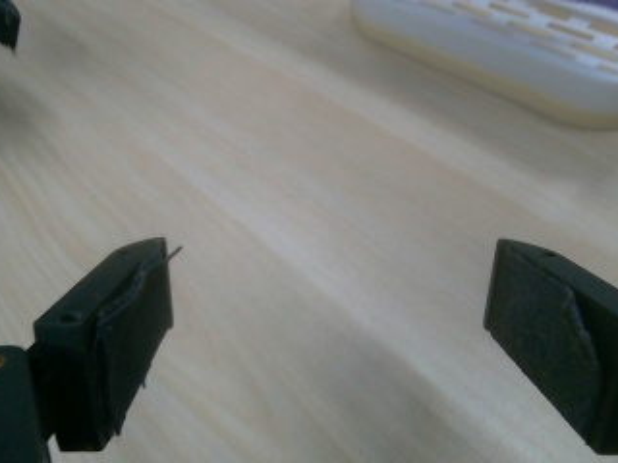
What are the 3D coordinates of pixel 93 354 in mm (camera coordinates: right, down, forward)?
(-34, 19, 64)

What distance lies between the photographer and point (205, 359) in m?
0.15

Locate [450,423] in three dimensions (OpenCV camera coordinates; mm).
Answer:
(44, 60, 132)

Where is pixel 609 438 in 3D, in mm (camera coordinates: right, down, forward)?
(49, 34, 71)

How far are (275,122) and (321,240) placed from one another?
72mm

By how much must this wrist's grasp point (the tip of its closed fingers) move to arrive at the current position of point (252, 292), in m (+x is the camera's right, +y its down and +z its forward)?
(-0.025, 0.015, 0.047)

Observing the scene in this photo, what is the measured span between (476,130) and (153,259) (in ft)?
0.53

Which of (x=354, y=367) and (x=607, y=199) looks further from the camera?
(x=607, y=199)

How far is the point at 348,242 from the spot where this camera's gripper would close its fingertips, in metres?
0.06

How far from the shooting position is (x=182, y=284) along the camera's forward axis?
0.536 ft

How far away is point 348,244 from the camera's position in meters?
0.17

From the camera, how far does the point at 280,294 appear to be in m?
0.16

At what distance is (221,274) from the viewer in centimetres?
16.4

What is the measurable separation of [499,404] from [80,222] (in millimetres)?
180

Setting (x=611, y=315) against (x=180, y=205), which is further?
(x=180, y=205)

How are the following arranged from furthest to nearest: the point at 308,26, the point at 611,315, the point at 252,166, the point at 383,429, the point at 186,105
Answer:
the point at 308,26 → the point at 186,105 → the point at 252,166 → the point at 383,429 → the point at 611,315

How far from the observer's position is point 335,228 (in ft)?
0.56

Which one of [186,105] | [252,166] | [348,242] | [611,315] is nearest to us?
[611,315]

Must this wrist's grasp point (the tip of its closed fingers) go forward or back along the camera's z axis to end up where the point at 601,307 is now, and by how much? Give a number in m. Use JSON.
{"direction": "back", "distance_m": 0.041}

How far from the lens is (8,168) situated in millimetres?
202

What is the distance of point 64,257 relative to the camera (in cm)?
17.4

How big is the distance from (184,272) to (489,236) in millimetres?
120

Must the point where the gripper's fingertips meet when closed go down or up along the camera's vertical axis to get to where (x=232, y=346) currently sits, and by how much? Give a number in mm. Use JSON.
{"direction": "down", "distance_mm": 33}

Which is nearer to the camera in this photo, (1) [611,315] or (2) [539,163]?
(1) [611,315]

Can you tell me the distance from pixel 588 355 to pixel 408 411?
7.3 cm

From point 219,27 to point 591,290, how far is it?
0.807 ft

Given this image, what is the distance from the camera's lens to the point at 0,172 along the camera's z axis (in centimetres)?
20.1
